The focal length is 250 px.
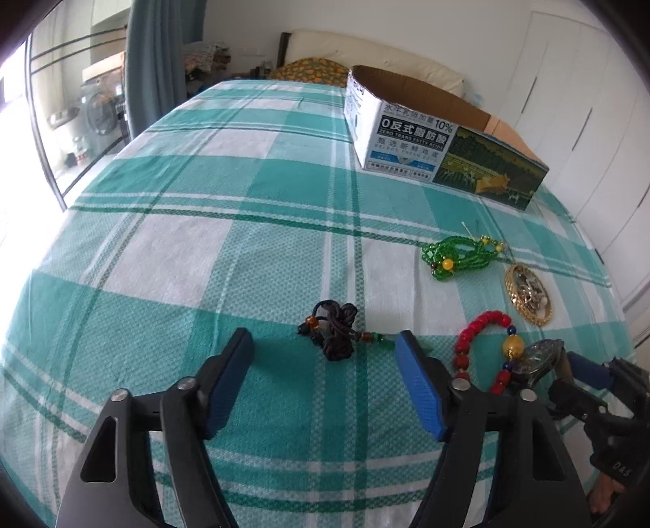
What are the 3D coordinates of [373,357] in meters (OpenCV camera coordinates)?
(0.027, 0.047, 0.127)

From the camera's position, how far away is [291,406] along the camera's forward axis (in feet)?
0.344

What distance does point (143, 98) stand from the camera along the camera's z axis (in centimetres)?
97.4

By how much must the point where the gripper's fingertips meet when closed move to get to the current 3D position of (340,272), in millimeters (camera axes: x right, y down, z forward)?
(12, -33, 29)

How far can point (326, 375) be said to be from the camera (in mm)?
118

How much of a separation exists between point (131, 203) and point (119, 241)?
0.047 metres

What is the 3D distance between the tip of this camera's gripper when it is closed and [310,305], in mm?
19

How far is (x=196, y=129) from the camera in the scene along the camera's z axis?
0.268 meters

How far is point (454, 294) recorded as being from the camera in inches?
6.46

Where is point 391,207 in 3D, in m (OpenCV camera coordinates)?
(0.061, -0.055, 0.215)

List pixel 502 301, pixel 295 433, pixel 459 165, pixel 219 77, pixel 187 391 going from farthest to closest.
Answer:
pixel 219 77
pixel 459 165
pixel 502 301
pixel 295 433
pixel 187 391

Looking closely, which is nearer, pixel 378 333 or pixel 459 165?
pixel 378 333

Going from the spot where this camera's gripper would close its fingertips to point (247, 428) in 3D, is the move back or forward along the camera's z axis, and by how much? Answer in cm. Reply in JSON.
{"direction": "back", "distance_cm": 3.6}

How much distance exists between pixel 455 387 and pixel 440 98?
0.454m

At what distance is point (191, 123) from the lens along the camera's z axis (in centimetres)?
28.3

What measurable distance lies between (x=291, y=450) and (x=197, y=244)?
0.137 metres

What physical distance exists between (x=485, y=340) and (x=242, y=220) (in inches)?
7.62

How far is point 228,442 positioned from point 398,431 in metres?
0.082

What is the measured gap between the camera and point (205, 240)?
6.18 inches

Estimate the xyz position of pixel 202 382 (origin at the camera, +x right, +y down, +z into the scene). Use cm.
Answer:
(-4.4, 4.1, 7.7)

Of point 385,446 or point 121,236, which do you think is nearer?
point 385,446

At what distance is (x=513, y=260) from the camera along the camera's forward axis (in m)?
0.206

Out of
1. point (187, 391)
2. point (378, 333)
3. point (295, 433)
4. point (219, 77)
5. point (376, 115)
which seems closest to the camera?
point (187, 391)

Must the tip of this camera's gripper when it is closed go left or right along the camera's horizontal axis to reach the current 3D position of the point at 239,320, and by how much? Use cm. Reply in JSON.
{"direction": "left", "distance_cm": 4.4}

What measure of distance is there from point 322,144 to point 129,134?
1.686 meters

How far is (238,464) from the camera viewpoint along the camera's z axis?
82mm

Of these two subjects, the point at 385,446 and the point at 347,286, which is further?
the point at 347,286
